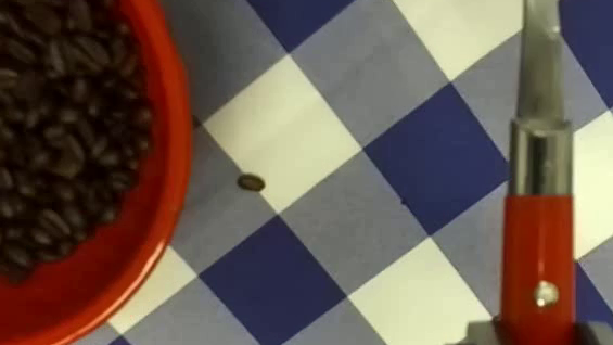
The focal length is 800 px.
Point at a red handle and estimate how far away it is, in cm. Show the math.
Location: (537, 248)
Opposite edges: (508, 334), (572, 334)
Size in the image = 572 − 508 = 64 px
Real size ≈ 1.3 cm
Distance = focal length × real size / size in the image = 800 × 1.3 / 64 = 16.2 cm
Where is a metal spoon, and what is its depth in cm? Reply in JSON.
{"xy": [537, 303], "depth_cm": 15.9}
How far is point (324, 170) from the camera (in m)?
0.29
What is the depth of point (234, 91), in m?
0.28
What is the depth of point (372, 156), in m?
0.29
